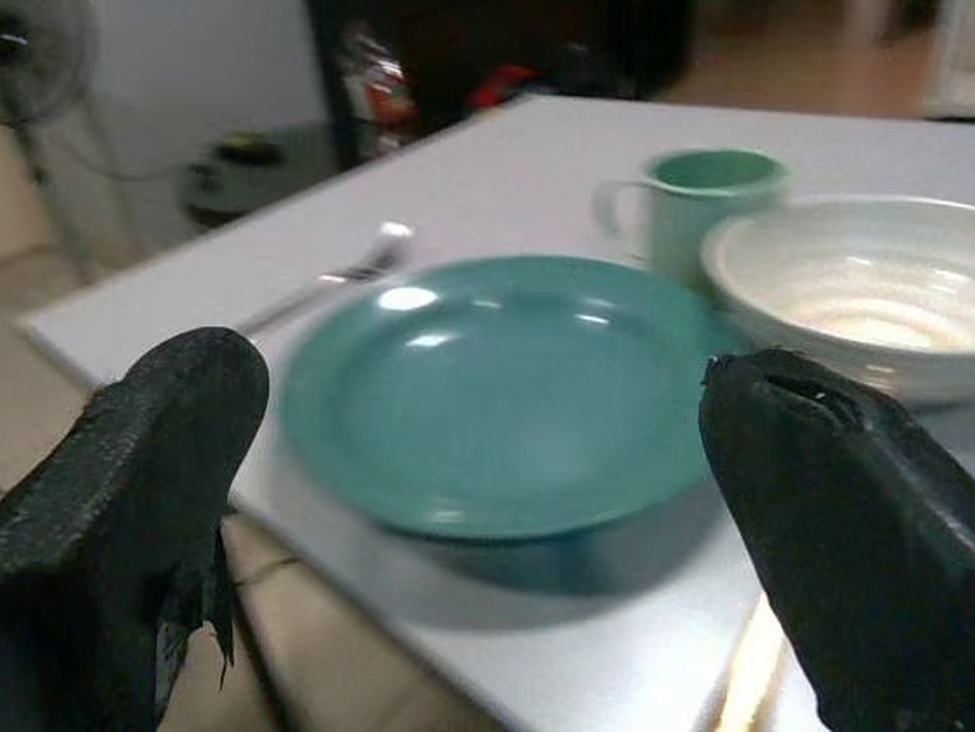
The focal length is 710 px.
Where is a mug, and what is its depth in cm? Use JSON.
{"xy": [682, 198], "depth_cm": 39.3}
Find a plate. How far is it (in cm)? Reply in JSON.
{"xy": [507, 399], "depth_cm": 35.8}
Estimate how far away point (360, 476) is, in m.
0.305
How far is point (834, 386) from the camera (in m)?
0.077
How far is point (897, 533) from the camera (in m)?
0.064
